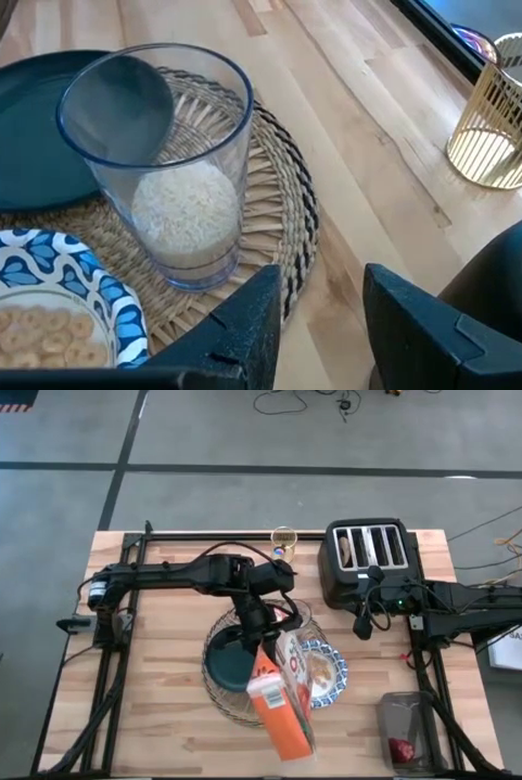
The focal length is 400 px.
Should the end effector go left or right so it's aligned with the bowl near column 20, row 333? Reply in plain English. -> Left!
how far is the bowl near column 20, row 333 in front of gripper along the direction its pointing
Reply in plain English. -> 4.7 inches along the approach axis.
